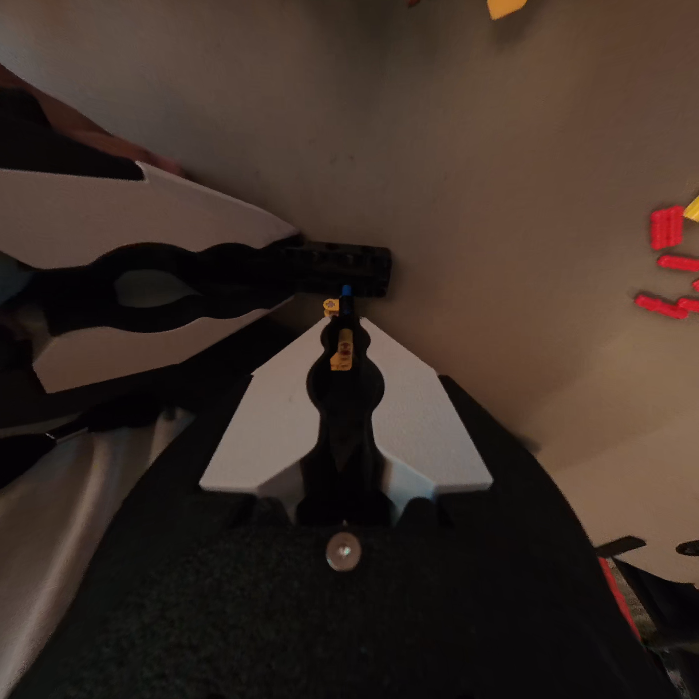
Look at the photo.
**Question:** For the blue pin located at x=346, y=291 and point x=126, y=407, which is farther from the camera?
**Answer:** Point x=126, y=407

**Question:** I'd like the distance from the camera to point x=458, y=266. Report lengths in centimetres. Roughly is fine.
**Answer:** 14 cm

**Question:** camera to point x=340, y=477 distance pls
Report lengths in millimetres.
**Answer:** 217 mm

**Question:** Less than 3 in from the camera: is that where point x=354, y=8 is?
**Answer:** No

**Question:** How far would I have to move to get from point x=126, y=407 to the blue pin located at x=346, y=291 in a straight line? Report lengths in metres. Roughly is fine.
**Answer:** 0.16 m

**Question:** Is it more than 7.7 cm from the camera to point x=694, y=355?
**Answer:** Yes

